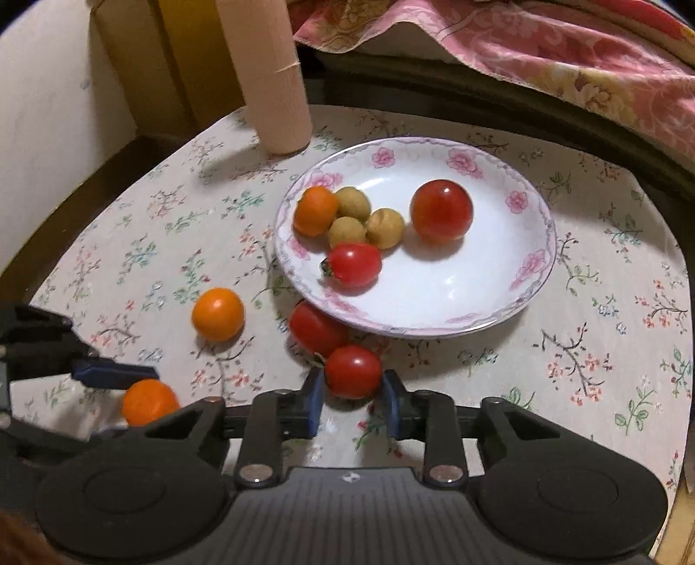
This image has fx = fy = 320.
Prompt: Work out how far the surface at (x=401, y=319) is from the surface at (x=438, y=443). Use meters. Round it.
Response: About 0.11 m, straight-line.

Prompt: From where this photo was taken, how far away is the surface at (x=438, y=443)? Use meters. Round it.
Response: The camera is 0.07 m from the surface at (x=438, y=443).

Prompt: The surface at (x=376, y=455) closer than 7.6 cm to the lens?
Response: No.

